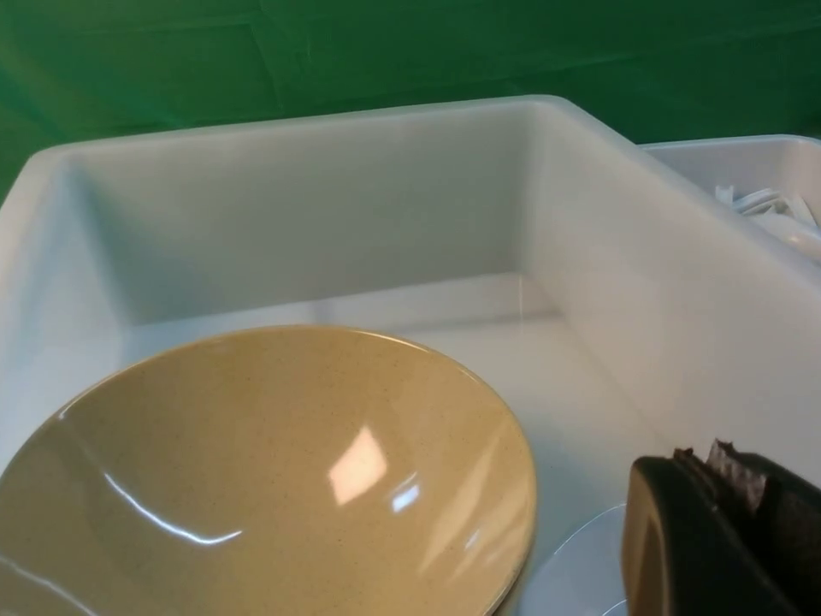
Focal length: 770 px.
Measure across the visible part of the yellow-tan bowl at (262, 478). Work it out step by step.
Actual span ~ 22.8 cm
Opposite edges: (5, 470), (534, 470)
Apparent span = 534 - 5 = 529 px
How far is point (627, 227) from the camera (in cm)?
49.2
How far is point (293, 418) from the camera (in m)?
0.424
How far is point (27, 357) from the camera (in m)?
0.401
